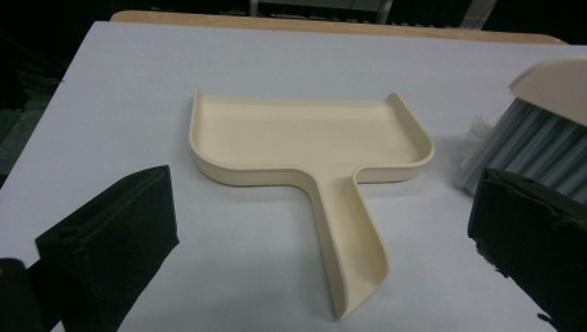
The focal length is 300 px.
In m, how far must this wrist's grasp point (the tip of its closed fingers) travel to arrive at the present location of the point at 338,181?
0.09

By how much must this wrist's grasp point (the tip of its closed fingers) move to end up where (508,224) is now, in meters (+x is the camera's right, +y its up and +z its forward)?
(0.038, -0.006, -0.047)

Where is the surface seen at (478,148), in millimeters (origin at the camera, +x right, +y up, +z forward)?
(124, 12, 201)

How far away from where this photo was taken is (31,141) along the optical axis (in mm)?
198

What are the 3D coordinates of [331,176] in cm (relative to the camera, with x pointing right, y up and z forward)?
(2.6, -0.7, 20.7)

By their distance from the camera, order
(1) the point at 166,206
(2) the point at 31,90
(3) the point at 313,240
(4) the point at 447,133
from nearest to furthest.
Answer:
(1) the point at 166,206 < (3) the point at 313,240 < (4) the point at 447,133 < (2) the point at 31,90

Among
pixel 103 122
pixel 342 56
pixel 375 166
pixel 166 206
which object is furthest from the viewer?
pixel 342 56

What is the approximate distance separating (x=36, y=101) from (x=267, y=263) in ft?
4.77

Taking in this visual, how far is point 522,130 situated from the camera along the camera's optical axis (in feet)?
0.58

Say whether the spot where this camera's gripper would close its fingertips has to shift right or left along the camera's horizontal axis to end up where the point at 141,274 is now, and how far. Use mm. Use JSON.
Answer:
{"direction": "left", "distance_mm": 48}

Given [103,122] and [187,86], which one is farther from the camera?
[187,86]

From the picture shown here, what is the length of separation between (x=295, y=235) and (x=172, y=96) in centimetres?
16.4

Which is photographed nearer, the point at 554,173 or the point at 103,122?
the point at 554,173

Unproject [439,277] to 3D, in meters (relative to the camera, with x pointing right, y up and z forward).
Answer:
(0.080, -0.061, 0.165)

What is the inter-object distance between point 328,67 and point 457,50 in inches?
8.58

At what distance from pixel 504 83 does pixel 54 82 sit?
4.870 ft

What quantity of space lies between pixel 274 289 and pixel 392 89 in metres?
0.24

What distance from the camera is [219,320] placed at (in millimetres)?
136

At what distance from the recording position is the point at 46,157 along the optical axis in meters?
0.19

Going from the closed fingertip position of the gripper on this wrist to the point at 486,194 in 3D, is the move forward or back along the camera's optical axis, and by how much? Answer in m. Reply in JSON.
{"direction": "back", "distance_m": 0.041}

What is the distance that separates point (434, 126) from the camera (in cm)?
27.1

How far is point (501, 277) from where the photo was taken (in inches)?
6.67

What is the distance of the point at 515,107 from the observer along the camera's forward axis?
178 mm

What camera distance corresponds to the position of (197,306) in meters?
0.14

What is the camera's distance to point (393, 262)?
0.552 ft

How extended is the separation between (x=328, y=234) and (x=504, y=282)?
105 millimetres

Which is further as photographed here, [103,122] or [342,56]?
[342,56]
